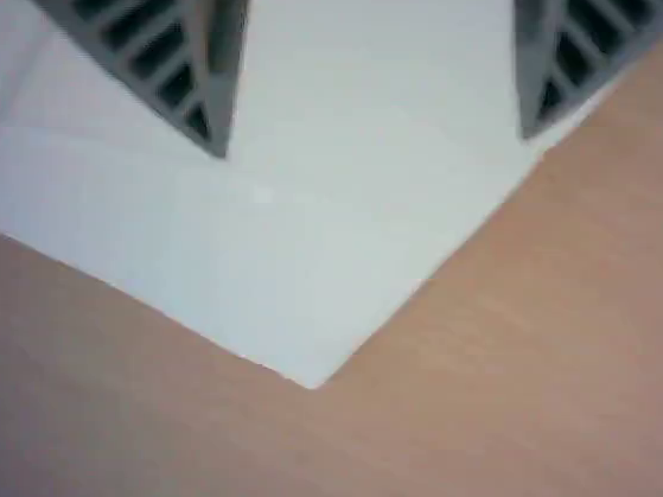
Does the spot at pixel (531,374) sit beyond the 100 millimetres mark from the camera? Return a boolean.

True

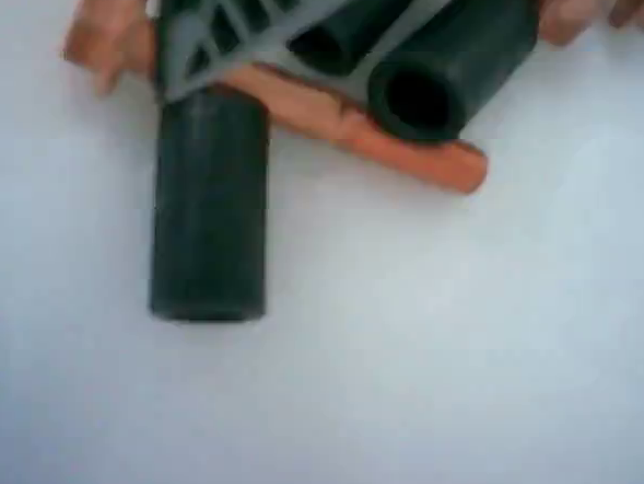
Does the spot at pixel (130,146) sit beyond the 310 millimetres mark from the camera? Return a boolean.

False

